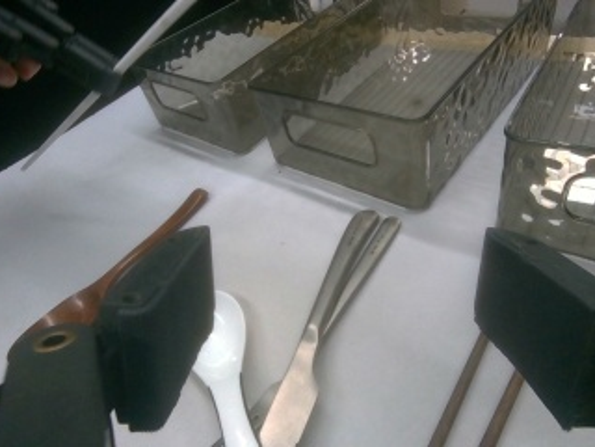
distance from camera to the surface at (501,38)? Reply in plain English.
=> The camera is 28.3 centimetres from the surface at (501,38).
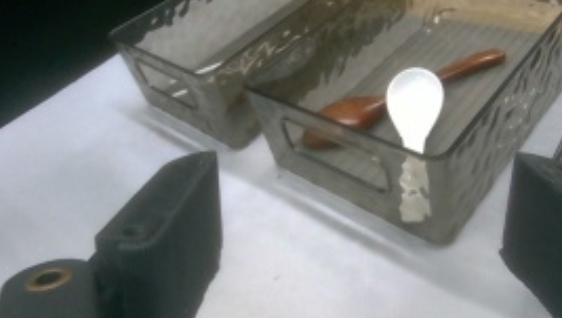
distance from camera to the white spoon at (415,95)? Reply in plain English.
=> The camera is 33.6 centimetres from the white spoon at (415,95).
